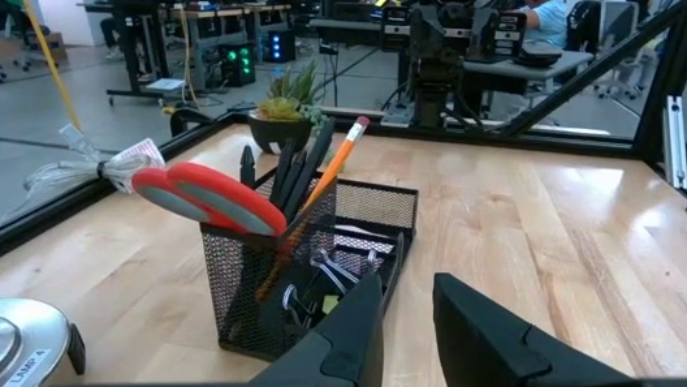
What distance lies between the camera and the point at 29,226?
0.419m

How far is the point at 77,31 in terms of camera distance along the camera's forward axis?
15.986 ft

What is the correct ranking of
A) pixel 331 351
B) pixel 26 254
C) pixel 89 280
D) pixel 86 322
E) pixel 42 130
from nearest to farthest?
1. pixel 331 351
2. pixel 86 322
3. pixel 89 280
4. pixel 26 254
5. pixel 42 130

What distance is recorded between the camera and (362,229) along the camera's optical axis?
434 mm

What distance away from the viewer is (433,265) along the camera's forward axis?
388 mm

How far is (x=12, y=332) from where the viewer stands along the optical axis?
0.251m

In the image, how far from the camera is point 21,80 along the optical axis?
16.292 feet

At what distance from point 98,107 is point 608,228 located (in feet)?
14.774

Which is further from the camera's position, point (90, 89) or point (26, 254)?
point (90, 89)

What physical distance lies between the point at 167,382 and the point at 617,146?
2.367 feet

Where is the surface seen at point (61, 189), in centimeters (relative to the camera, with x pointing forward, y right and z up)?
(47.5, -30.8, 0.4)

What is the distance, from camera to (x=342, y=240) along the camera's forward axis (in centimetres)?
41.3

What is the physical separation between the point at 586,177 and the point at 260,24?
524.1 centimetres

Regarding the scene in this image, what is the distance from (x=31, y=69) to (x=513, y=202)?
6.486 meters

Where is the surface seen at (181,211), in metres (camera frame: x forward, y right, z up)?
(0.242, -0.091, -0.011)

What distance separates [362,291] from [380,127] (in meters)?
0.667

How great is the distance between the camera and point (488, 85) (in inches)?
45.45

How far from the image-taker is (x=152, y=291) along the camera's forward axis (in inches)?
13.80

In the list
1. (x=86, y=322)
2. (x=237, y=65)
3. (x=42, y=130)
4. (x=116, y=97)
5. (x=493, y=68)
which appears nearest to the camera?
(x=86, y=322)

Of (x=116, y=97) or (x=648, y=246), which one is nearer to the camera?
(x=648, y=246)

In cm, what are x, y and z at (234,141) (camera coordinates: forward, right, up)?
(70.4, -17.6, 8.4)

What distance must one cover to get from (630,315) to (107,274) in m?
0.442

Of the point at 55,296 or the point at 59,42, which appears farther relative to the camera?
the point at 59,42
